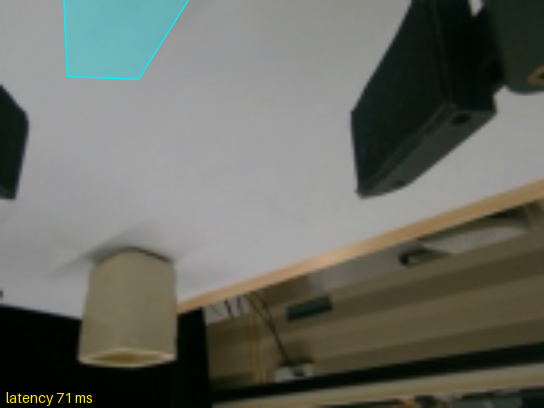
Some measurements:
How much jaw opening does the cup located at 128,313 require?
9.4 cm
